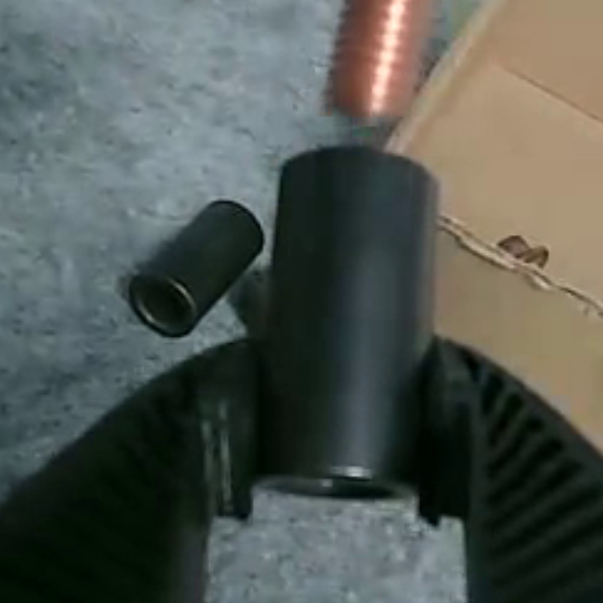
the spare black sleeve located at (194, 269) physical width (mm): 19
the short black cylindrical sleeve located at (353, 308)/the spare black sleeve located at (194, 269) farther from lens: spare black sleeve
